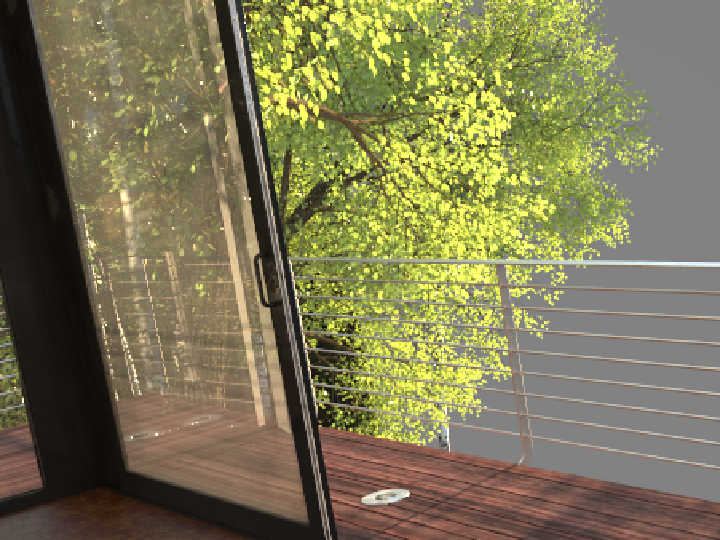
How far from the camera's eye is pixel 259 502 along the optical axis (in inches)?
191

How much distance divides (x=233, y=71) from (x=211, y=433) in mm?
1358

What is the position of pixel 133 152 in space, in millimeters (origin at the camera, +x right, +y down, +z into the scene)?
(-759, -396, 5120)

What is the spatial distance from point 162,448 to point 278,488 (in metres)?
0.90

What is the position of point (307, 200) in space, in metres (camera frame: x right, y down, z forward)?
(-0.60, -0.83, 17.52)

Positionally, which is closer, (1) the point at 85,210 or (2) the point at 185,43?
(2) the point at 185,43

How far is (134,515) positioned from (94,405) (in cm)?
67

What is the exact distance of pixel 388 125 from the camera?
42.9 feet

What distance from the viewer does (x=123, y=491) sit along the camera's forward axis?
19.3 feet

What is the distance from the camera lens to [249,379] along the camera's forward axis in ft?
15.5

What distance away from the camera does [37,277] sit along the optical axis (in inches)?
235

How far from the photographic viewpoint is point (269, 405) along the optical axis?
4.63 metres

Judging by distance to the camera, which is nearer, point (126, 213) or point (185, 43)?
point (185, 43)

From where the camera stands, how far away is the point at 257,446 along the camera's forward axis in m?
4.76

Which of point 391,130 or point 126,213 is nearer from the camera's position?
point 126,213

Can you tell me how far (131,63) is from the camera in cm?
498

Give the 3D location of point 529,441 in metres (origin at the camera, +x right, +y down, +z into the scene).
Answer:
(0.63, 0.65, 5.31)

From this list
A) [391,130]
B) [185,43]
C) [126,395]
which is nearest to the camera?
[185,43]

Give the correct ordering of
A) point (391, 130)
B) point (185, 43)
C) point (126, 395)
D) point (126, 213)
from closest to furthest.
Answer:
point (185, 43) → point (126, 213) → point (126, 395) → point (391, 130)

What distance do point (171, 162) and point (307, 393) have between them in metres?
0.93

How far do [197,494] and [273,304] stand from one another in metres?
1.15

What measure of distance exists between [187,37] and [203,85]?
0.16 m

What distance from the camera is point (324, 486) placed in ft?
15.0
